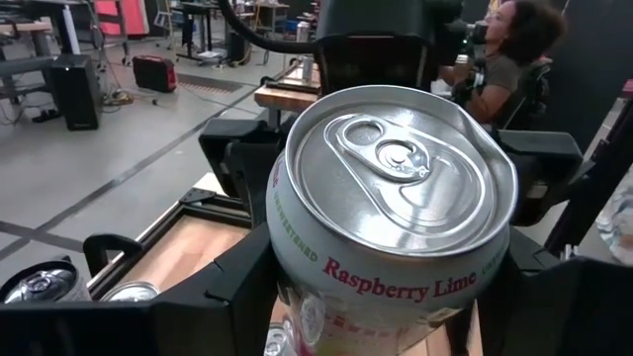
what is distance of the surface at <121, 166> to the camera ~2561 millimetres.
how far apart the surface at <276, 152> and the surface at <244, 97> ~4480 millimetres.
What's the distance from my viewpoint to the surface at <598, 18>? ~2562 millimetres.
which one closer to camera, the surface at <385, 91> or the surface at <276, 152>? The surface at <385, 91>.
Depth reading at the surface at <435, 300>? ~65 millimetres.
i need the depth for the surface at <244, 97> ~4382 millimetres.
Range to the surface at <406, 340>? ~82 millimetres.
